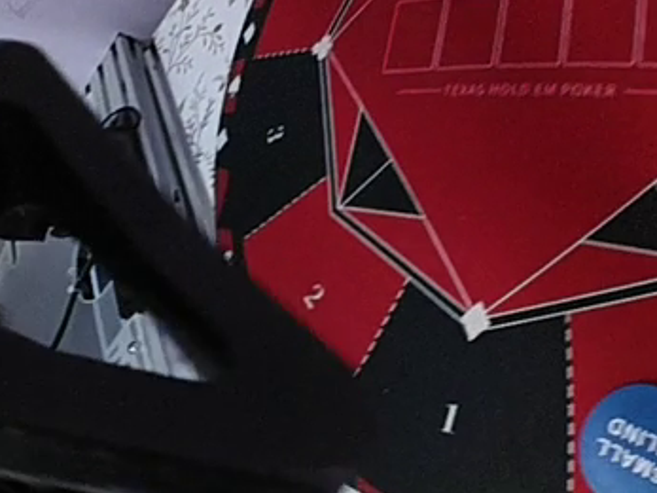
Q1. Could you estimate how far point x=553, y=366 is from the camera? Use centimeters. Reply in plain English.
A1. 25.2 centimeters or so.

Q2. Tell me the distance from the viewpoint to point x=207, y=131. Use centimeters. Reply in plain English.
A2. Estimated at 47.3 centimeters.

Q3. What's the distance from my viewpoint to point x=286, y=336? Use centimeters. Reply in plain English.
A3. Point x=286, y=336 sits about 6.7 centimeters away.

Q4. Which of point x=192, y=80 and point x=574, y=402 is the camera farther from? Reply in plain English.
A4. Probably point x=192, y=80.

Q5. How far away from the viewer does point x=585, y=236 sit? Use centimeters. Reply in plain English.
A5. 25.5 centimeters from the camera.

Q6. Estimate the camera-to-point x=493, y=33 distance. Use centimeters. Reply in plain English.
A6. Roughly 30.7 centimeters.

